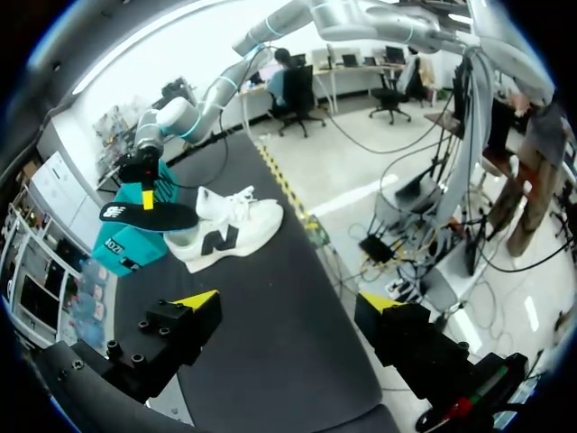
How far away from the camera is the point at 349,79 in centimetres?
294.9

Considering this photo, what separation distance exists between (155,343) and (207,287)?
39.4cm

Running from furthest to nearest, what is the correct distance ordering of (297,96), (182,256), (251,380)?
(297,96) → (182,256) → (251,380)

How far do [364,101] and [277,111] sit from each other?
1.851 meters

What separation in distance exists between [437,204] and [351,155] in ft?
4.174

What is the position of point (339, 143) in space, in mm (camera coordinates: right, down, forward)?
(599, -922, 2081)

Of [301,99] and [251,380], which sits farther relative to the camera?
[301,99]

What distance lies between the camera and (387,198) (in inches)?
37.79

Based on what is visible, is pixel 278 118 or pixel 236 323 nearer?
pixel 236 323

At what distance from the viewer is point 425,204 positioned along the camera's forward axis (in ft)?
2.961

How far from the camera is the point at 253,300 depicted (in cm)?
35.8

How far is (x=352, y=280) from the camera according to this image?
980 mm

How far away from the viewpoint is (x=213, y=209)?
1.216ft

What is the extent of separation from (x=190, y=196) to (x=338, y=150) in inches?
69.74

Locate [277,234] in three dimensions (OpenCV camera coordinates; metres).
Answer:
(-0.028, 0.030, 0.454)

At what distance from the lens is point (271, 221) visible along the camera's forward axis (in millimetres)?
429

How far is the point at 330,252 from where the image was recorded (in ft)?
3.891

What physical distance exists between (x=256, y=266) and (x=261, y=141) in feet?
8.180

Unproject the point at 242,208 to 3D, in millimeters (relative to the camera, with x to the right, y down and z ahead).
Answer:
(-101, -28, 411)

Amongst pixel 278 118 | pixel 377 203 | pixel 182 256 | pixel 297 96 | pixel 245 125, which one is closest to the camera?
pixel 182 256

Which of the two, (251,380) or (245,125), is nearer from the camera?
(251,380)

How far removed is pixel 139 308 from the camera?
389 millimetres

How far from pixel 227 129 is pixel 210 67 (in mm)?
1200
